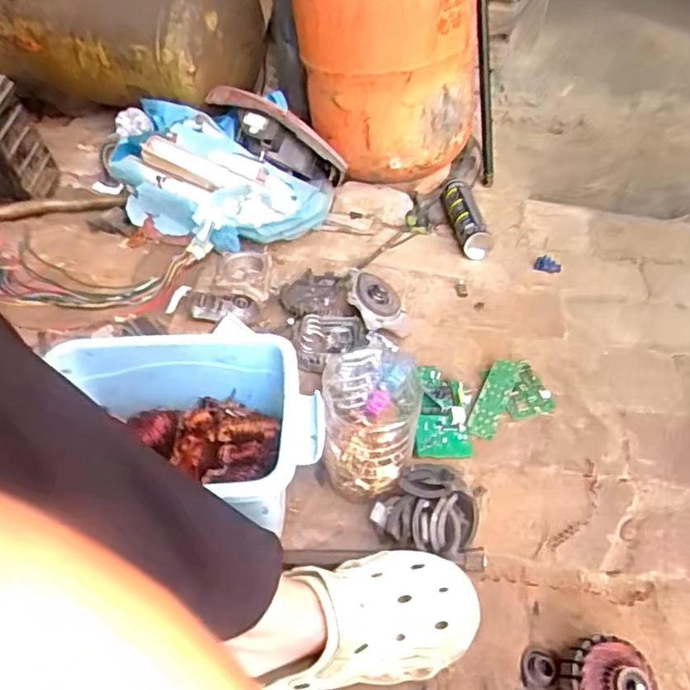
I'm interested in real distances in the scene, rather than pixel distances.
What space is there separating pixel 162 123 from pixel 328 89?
0.312m

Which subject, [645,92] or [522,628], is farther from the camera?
[645,92]

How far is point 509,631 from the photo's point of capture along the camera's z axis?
0.558m

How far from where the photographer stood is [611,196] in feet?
3.499

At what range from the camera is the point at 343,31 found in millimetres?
883

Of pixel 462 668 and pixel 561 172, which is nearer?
pixel 462 668

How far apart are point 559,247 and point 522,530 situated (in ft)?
1.740

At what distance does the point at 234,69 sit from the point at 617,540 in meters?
1.041

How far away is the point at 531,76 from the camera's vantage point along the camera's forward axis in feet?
4.126

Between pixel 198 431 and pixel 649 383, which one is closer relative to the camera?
pixel 198 431

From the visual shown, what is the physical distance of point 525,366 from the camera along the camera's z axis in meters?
0.779

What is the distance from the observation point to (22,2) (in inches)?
40.11

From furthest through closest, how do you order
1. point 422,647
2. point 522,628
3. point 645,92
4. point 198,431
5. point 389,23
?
point 645,92, point 389,23, point 198,431, point 522,628, point 422,647

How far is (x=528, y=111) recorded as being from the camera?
1264 mm

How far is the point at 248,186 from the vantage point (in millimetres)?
943

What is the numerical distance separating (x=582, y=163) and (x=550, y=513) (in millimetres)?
753

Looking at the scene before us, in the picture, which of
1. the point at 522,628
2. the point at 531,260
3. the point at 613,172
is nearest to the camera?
the point at 522,628

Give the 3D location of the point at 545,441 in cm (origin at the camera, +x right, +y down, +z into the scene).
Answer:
(24.8, 11.9, 70.5)

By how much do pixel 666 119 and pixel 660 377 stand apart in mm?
712

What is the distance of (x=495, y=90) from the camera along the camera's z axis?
1231 mm

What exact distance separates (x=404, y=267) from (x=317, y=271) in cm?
14.9

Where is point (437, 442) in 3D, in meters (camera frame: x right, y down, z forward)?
(0.115, 0.121, 0.709)

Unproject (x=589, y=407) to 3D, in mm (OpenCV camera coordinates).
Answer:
(315, 80, 737)
